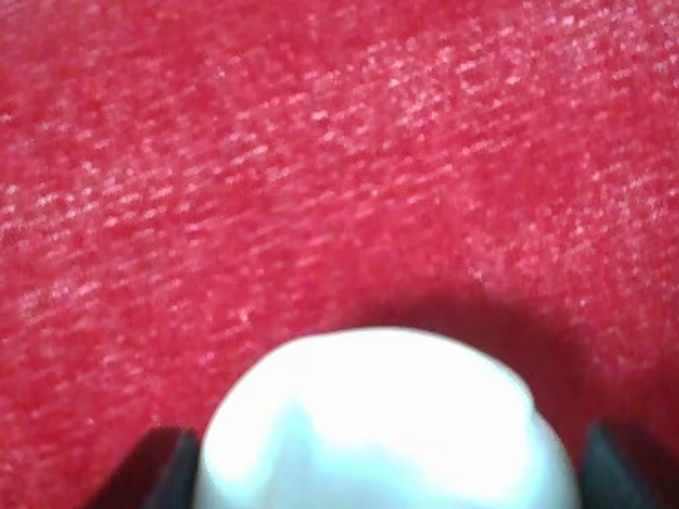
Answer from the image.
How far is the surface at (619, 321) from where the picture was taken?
About 134 mm

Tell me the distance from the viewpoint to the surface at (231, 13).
About 128 mm

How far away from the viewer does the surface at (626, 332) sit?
About 134 mm

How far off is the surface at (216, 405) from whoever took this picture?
About 137 mm

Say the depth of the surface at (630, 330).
About 134 mm

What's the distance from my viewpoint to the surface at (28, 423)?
About 138 mm

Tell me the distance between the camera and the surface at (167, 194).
About 133 mm

